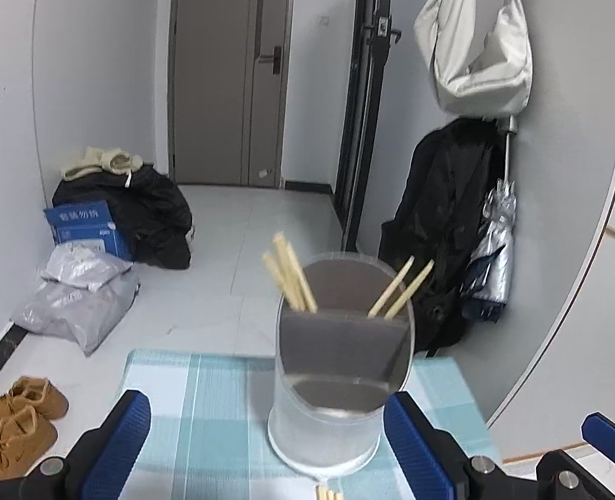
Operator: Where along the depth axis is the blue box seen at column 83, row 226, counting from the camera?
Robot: Looks like 106.3 centimeters.
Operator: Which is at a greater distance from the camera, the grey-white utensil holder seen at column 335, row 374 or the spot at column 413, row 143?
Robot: The spot at column 413, row 143 is the more distant one.
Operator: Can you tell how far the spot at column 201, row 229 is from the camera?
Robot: The depth is 174.6 centimeters.
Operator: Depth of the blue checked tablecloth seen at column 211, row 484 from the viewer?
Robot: Roughly 24.1 centimeters from the viewpoint.
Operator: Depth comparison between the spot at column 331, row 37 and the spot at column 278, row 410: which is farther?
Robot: I think the spot at column 331, row 37.
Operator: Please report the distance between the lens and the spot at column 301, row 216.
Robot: 206.8 centimeters, roughly.
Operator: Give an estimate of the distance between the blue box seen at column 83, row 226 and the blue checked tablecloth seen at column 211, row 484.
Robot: Just about 115.5 centimeters.
